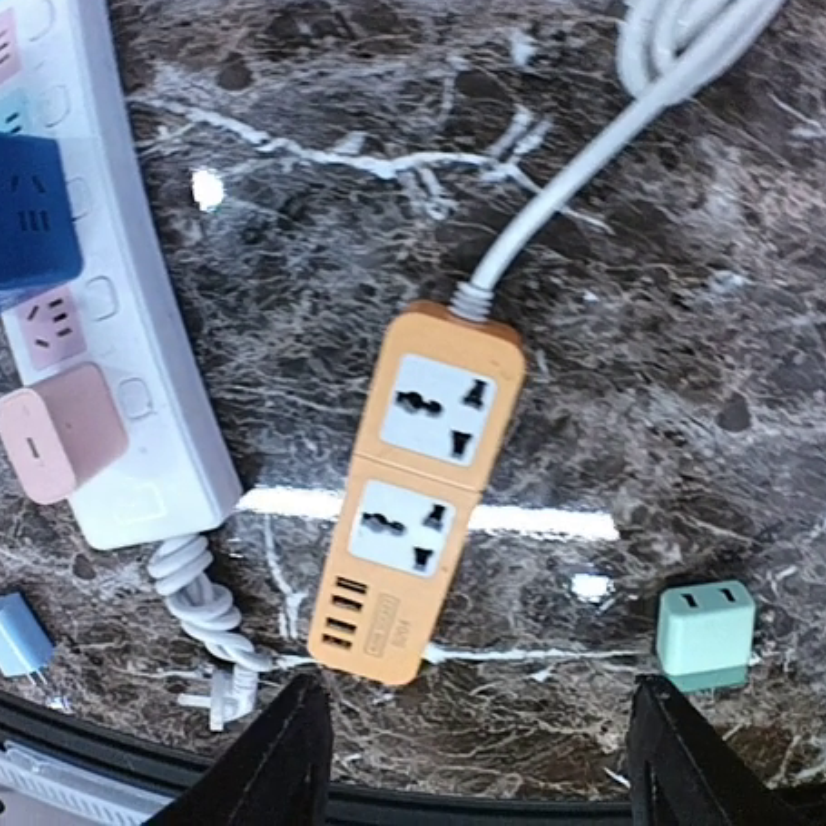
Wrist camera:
Which side of the green plug is the midpoint between the orange two-socket plastic power strip and the green plug, right or left?

left

Turn the picture a full 360 degrees. Is the green plug now to the left or right of the orange two-socket plastic power strip?

right

